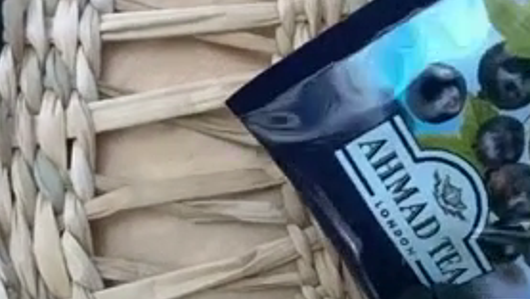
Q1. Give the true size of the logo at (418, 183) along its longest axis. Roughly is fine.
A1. 3 cm

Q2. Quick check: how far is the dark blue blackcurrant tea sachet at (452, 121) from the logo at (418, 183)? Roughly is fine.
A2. 1 cm

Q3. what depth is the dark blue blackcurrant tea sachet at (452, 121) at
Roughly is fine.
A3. 10 cm

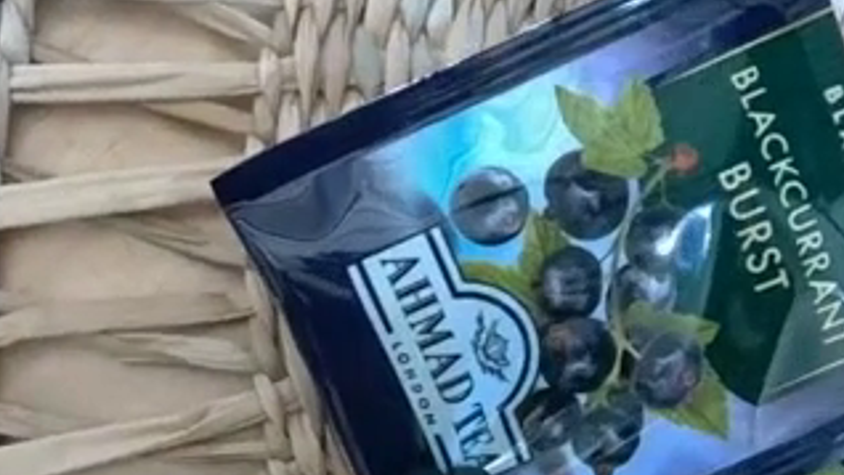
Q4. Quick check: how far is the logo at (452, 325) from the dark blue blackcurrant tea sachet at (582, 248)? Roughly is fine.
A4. 2 cm

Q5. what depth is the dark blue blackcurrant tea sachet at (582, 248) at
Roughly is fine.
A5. 10 cm

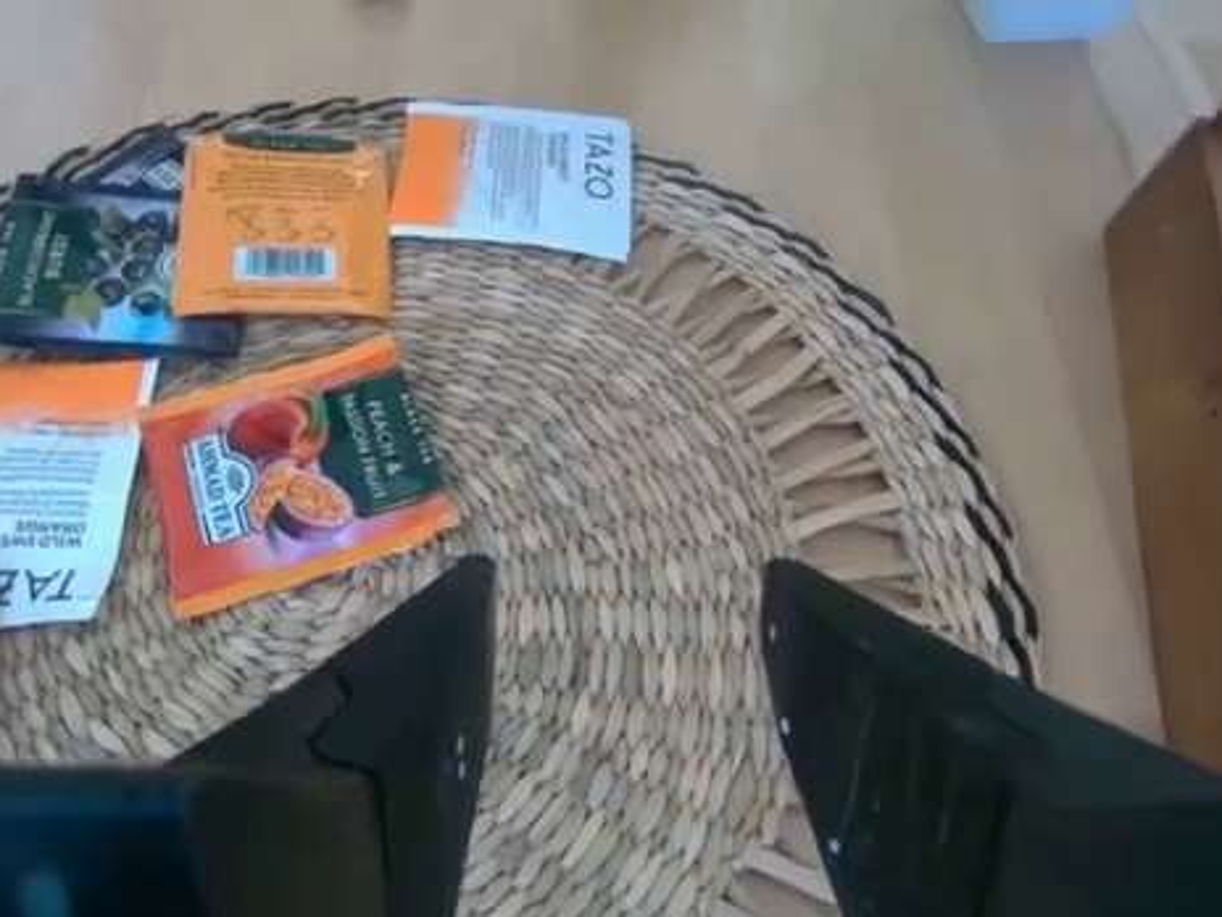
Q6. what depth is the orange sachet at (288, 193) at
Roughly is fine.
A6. 28 cm

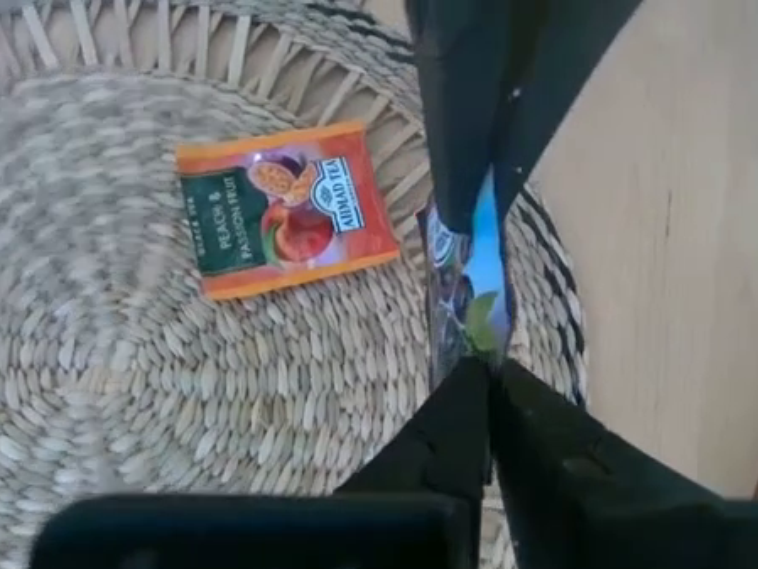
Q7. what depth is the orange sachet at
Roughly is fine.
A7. 22 cm

